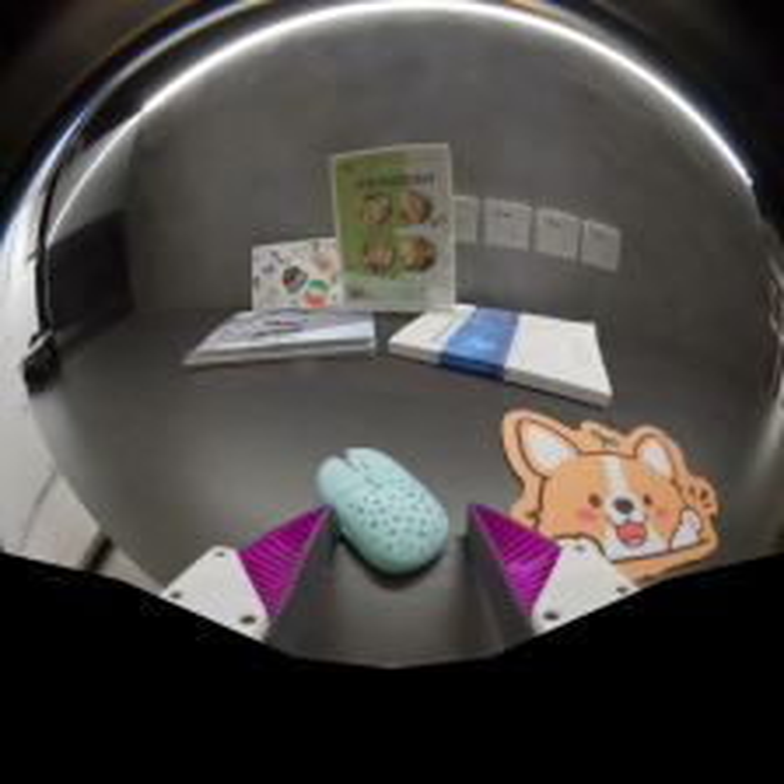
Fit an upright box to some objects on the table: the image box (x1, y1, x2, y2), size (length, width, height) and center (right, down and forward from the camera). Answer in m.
- mint green computer mouse: [318, 448, 448, 574], [0.090, 0.052, 0.040], [-0.009, 0.076, 0.179] m

